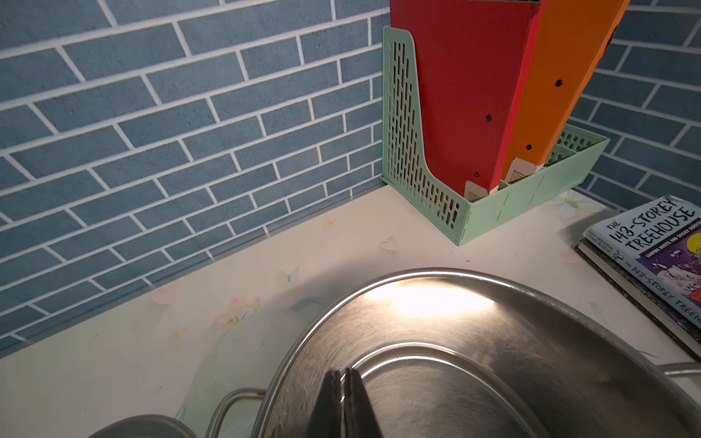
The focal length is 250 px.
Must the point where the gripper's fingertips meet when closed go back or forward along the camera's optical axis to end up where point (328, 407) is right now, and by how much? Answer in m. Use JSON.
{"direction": "back", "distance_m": 0.023}

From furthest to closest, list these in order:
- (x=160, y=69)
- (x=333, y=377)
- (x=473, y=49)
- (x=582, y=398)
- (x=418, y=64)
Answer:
(x=418, y=64) → (x=160, y=69) → (x=473, y=49) → (x=582, y=398) → (x=333, y=377)

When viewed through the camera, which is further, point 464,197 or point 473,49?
point 464,197

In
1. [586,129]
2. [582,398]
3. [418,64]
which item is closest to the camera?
[582,398]

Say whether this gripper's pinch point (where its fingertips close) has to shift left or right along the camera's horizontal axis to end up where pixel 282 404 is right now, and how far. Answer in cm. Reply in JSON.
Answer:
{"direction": "left", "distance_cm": 4.4}

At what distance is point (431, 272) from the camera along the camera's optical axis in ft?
0.697

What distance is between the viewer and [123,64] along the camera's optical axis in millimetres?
302

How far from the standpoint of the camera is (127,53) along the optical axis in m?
0.298

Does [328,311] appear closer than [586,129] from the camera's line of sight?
Yes

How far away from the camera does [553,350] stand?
191 mm

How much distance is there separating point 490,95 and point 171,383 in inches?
21.83

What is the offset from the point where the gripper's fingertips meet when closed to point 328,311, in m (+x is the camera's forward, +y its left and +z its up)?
(0.107, 0.012, -0.009)

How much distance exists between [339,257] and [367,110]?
0.905ft

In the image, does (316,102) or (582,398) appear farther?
(316,102)

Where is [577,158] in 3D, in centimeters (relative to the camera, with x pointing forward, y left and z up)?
(43.4, -41.5, 12.6)

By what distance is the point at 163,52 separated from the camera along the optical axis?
311 mm

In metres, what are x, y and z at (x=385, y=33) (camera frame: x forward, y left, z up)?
(0.408, -0.071, 0.314)

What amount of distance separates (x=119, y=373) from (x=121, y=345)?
4.6cm

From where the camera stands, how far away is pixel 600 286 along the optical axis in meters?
0.362

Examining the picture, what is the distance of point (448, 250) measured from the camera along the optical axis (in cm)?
43.6

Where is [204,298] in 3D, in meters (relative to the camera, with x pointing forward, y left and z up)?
(0.432, 0.243, -0.105)

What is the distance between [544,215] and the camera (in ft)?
1.504

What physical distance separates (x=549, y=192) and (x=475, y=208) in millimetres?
197

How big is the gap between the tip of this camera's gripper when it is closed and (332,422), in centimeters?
2.7

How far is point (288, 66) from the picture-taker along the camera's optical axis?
0.382m

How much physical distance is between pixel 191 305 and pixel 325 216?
290mm

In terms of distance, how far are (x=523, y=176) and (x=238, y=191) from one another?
51.1cm
